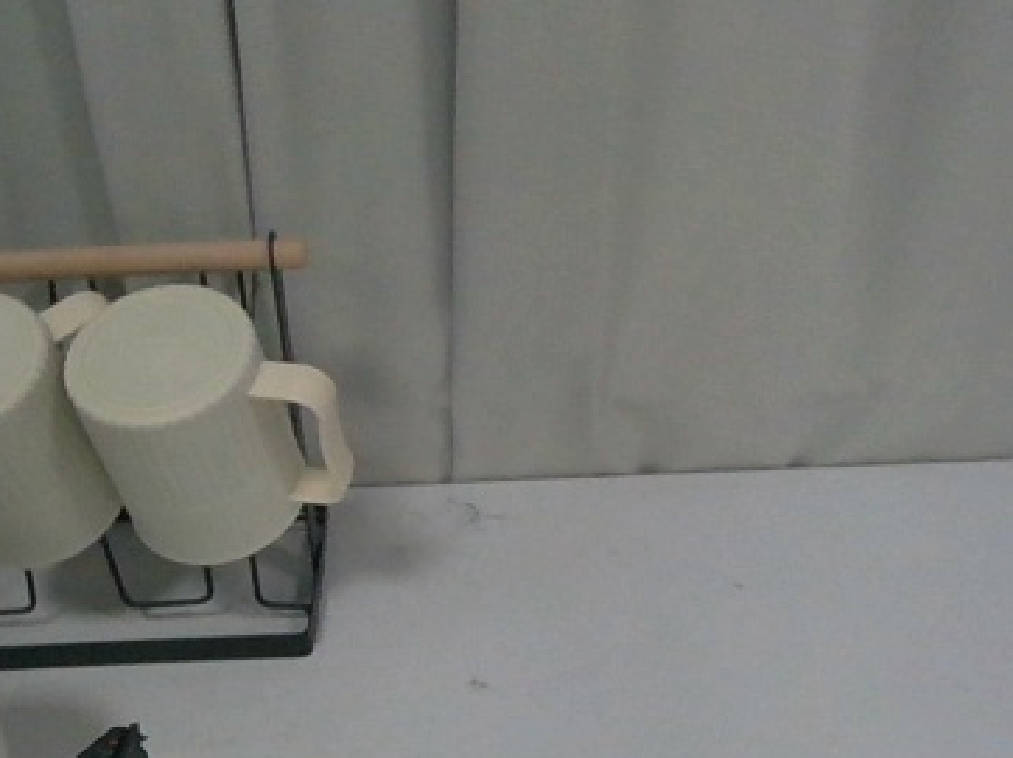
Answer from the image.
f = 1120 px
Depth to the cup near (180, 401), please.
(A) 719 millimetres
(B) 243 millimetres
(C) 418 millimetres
C
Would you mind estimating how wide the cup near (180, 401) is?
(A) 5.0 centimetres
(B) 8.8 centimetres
B
